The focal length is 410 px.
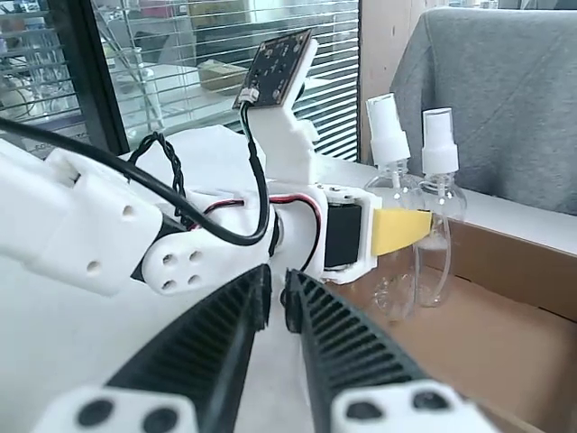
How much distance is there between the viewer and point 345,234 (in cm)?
20.2

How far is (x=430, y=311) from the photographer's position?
0.327 meters

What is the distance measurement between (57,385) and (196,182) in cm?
36.4

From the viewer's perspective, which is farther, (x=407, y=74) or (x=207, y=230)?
(x=407, y=74)

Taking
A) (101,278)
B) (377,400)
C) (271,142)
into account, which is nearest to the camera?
(377,400)

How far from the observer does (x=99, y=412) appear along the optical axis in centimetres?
7.3

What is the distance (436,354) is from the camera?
284 millimetres

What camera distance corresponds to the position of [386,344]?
0.325ft

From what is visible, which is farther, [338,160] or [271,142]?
[338,160]

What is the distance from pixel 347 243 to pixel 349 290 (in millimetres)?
141

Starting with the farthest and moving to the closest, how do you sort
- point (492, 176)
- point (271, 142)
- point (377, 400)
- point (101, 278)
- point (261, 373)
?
point (492, 176) → point (261, 373) → point (271, 142) → point (101, 278) → point (377, 400)

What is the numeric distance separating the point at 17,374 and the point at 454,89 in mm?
565

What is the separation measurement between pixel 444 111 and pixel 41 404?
1.123 feet

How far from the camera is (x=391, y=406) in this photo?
0.077 metres

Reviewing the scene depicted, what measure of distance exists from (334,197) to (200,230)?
2.86 inches

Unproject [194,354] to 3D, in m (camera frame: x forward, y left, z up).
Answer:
(0.094, 0.024, -0.032)

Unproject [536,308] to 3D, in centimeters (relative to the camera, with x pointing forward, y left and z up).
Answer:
(32.6, -19.2, -7.3)

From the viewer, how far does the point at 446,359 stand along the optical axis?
0.922 ft

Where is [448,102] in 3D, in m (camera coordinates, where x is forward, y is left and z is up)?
(0.563, -0.209, 0.158)

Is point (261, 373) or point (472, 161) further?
point (472, 161)

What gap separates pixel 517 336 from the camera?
301mm

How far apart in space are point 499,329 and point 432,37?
1.313 ft

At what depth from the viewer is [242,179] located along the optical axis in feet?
2.012
